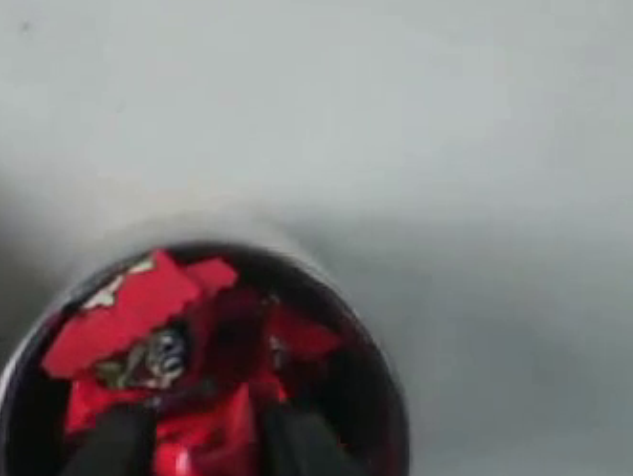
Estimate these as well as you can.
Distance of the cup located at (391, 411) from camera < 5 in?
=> No.
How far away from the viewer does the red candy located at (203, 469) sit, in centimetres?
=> About 9.9 cm.
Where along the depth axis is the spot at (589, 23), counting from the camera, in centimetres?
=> About 23.5 cm.
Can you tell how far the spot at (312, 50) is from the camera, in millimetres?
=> About 226 mm.
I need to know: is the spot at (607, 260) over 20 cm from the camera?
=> Yes.
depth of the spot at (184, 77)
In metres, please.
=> About 0.222 m.
